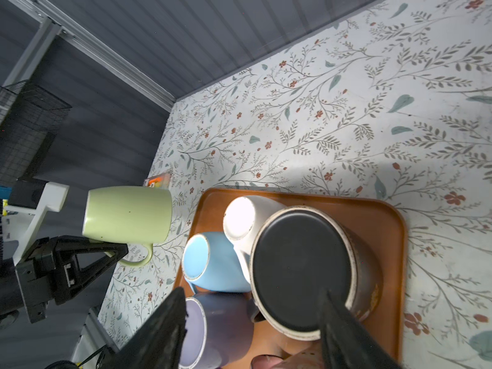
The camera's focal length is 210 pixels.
Operator: Please work out how wide the blue mug at (212, 271) is.
Robot: About 8.2 cm.
Operator: Calculate the distance from the blue mug at (212, 271) to the light green mug at (128, 216).
Robot: About 13.5 cm.
Operator: What's the camera depth reading for the blue mug at (212, 271)?
Robot: About 26.1 cm.
Operator: distance from camera to the light green mug at (128, 216)?
Robot: About 28.1 cm.
